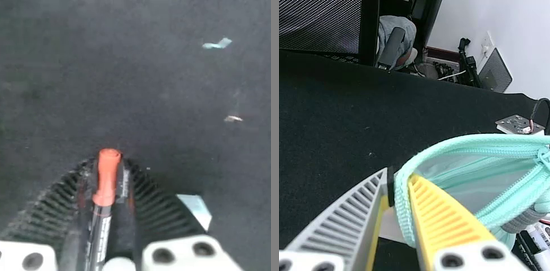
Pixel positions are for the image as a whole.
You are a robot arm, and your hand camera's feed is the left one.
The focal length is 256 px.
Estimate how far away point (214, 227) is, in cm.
13.6
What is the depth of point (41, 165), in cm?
12.2
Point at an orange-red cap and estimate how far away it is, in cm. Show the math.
Pixel: (105, 178)
Opposite edges: (102, 206), (111, 148)
Apparent size = sqrt((111 - 102)**2 + (206 - 148)**2) = 59 px
True size ~ 2.9 cm
Depth = focal length * true size / apparent size = 256 * 2.9 / 59 = 12.6 cm
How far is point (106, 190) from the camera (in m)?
0.12
